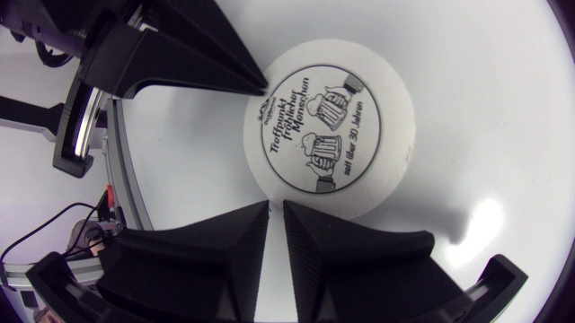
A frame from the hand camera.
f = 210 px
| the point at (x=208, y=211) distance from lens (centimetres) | 16 |
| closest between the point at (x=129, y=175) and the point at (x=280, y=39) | point at (x=280, y=39) |
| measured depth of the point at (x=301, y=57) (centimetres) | 13 |
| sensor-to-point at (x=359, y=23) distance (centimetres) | 9 |
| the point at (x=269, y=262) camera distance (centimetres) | 12 |
